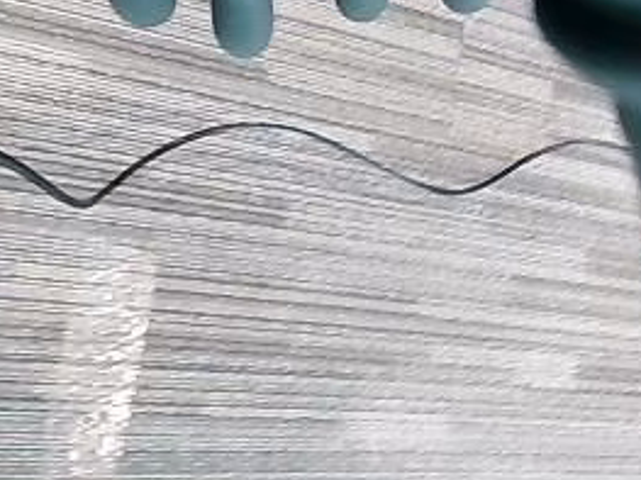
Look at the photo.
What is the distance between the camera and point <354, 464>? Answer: Approximately 68.0 cm
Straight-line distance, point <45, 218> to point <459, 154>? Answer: Approximately 37.5 cm
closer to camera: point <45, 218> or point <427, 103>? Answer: Point <45, 218>
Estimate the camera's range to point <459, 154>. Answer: Approximately 70.6 cm
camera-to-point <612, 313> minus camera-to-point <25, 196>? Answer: Approximately 19.1 cm
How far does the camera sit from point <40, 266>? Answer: Approximately 58.8 cm
